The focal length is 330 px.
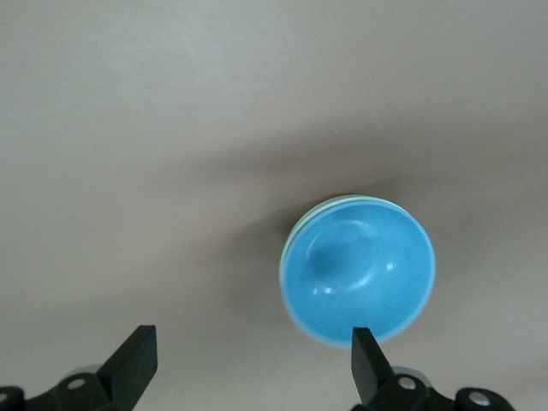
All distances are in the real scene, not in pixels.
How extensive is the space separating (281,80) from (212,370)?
1.064ft

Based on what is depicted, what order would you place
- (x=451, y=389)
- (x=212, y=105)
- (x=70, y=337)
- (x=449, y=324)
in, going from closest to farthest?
(x=212, y=105)
(x=70, y=337)
(x=449, y=324)
(x=451, y=389)

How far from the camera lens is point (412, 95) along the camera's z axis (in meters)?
0.30

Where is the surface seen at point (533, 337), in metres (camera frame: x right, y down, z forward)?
(0.319, 0.159, 0.408)

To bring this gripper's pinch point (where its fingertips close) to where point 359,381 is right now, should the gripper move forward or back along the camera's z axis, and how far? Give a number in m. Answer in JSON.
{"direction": "back", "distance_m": 0.029}

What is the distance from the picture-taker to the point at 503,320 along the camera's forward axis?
396mm

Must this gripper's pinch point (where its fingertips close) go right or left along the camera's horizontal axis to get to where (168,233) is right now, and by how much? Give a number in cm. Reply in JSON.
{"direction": "left", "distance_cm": 9.6}

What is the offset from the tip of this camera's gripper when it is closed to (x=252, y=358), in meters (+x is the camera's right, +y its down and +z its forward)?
(-0.018, 0.111, 0.219)

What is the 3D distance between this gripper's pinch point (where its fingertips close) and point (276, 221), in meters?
0.17

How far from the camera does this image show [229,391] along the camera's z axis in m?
0.40

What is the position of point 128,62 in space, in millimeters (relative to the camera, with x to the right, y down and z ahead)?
(-124, -123, 275)

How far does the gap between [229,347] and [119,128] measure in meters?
0.26

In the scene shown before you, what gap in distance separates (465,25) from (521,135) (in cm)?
12.2

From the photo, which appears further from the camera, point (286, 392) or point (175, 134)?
point (286, 392)

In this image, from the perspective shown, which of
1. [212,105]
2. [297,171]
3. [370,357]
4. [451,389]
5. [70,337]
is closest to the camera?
[370,357]

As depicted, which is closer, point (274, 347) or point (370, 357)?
point (370, 357)

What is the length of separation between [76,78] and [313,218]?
23.3cm

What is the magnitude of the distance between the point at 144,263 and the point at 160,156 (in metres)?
0.11

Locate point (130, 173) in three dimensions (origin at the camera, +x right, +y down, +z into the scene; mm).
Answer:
(-134, -33, 304)

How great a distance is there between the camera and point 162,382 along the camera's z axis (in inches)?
15.11

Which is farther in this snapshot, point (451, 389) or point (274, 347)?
point (451, 389)

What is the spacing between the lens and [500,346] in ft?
1.34

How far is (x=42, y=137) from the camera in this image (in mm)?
288

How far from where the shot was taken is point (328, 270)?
1.095 feet

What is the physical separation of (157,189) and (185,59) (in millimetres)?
118

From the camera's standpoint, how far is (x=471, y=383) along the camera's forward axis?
42.4 cm

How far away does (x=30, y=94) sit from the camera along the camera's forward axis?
0.28m
